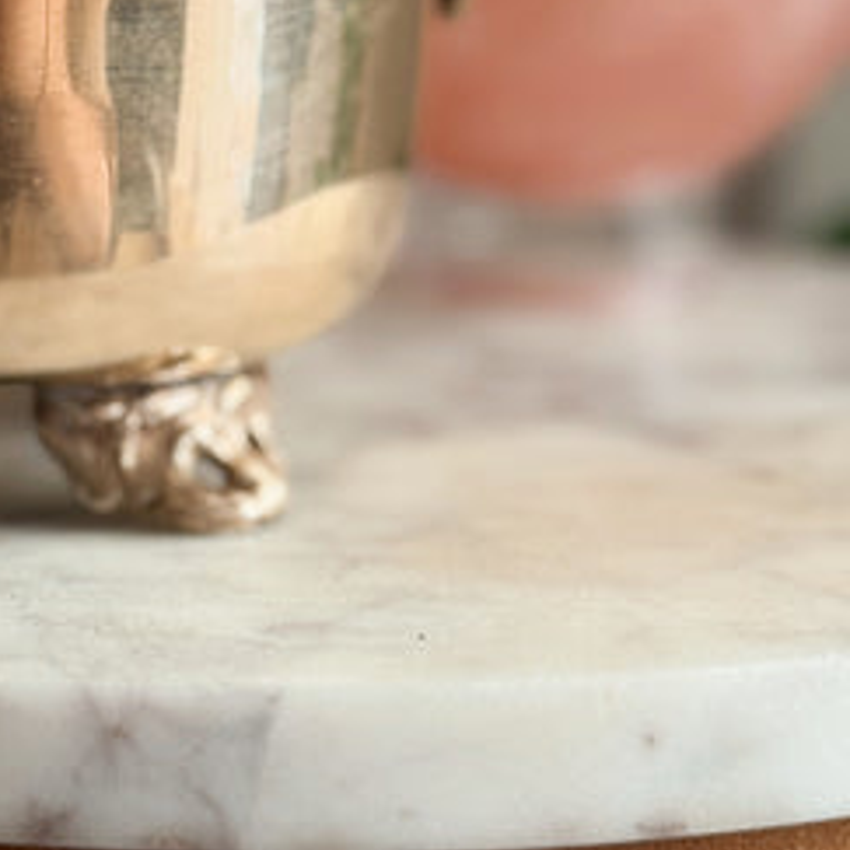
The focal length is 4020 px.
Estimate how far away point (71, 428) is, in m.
0.615
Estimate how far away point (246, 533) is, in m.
0.624
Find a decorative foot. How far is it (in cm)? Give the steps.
Pixel: (169, 445)
Opposite edges: (36, 418), (281, 466)
Span in pixels = sqrt((281 - 36)^2 + (466 - 418)^2) = 250 px
Real span ≈ 3.8 cm
Depth = focal length * real span / span in pixels = 4020 * 3.8 / 250 = 61.1 cm
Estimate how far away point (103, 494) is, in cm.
61.8
